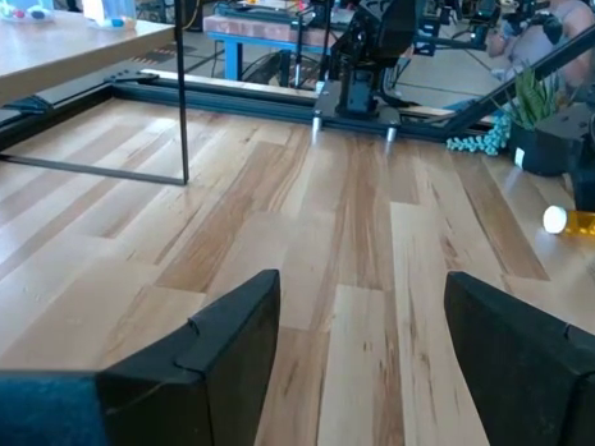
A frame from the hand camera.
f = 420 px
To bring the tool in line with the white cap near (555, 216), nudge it right.
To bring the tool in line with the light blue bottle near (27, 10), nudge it left.
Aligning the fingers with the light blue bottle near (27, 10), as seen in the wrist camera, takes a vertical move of 94 millimeters up.
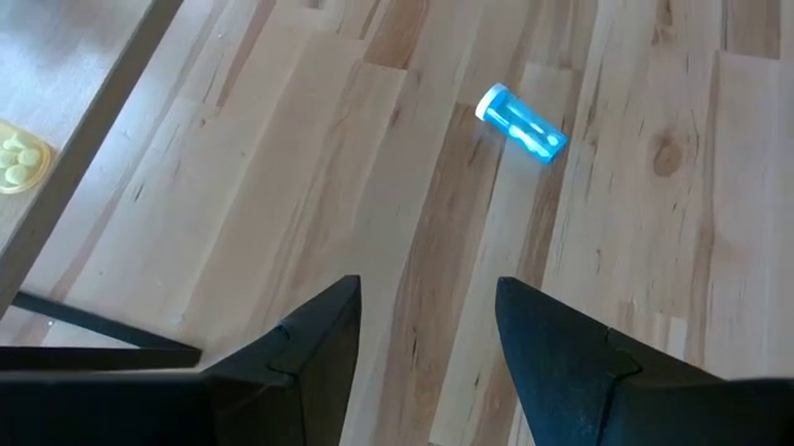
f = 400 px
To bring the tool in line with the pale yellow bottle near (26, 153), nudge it left.
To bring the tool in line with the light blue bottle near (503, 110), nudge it right.
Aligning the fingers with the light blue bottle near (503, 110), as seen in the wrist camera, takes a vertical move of 36 millimeters up.
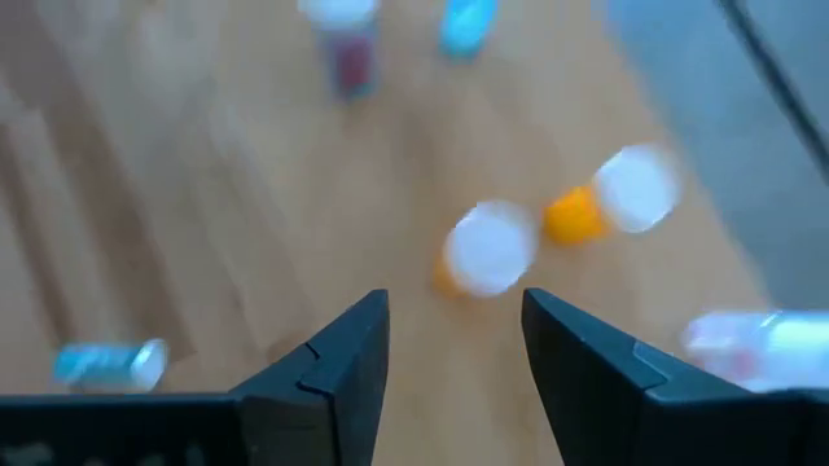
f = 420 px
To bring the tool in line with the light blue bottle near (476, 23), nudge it right.
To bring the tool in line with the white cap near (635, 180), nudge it right.
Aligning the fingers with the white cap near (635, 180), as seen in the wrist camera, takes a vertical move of 23 millimeters up.
